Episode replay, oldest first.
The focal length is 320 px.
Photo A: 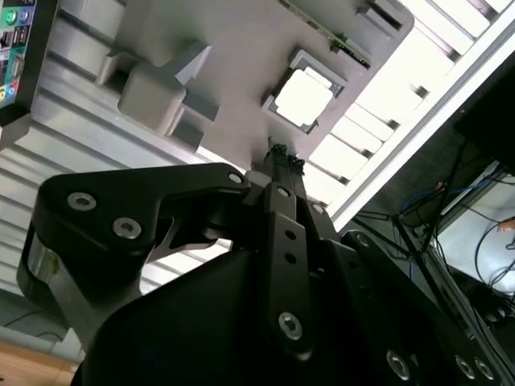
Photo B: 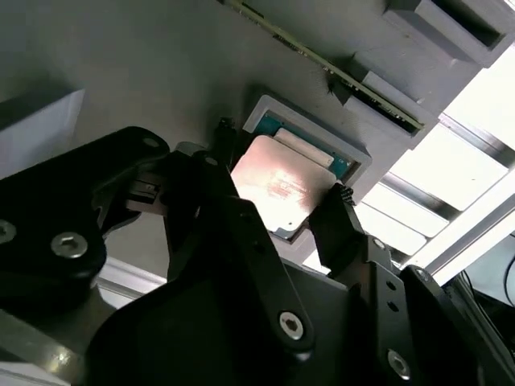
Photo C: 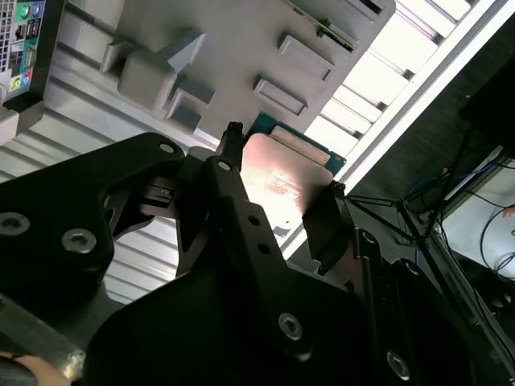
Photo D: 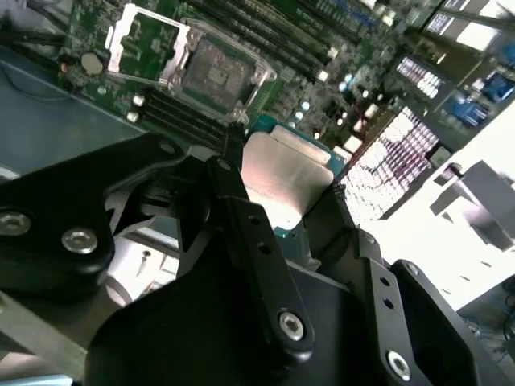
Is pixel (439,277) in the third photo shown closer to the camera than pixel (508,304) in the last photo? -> yes
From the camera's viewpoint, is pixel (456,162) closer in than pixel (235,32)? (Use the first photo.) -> no
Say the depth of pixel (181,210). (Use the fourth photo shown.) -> 10.8 cm
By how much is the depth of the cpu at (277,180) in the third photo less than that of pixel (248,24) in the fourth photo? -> 15.0 cm
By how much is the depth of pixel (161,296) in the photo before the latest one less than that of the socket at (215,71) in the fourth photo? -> 25.1 cm
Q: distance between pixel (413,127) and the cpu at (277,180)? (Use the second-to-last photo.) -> 128.2 cm
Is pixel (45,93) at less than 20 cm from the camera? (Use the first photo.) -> no
